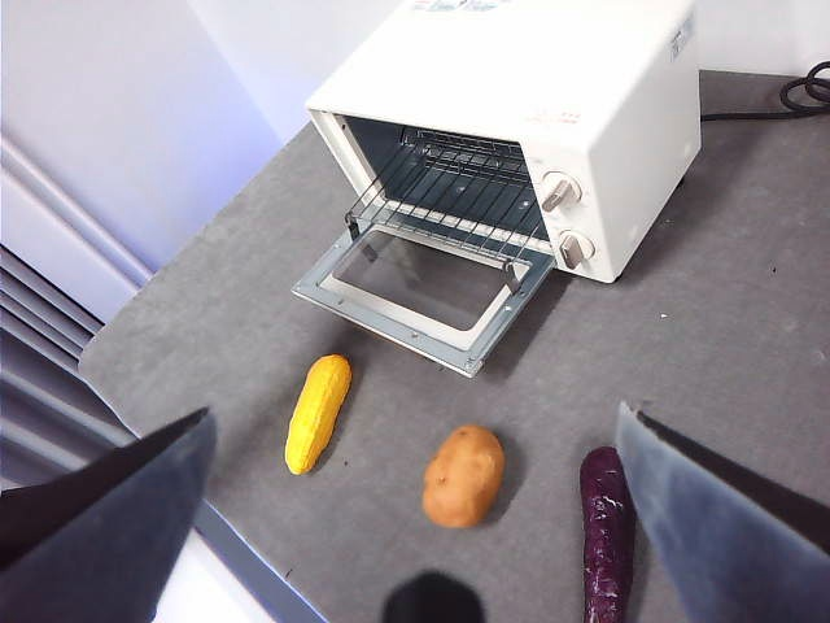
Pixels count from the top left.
Query: Starting your eye at the eggplant in the image and moving it to the potato, does your gaze move right or left?
Result: Left
Query: To slide the eggplant to the horizontal centre of the photo, which way should it move, right or left?
Result: Left
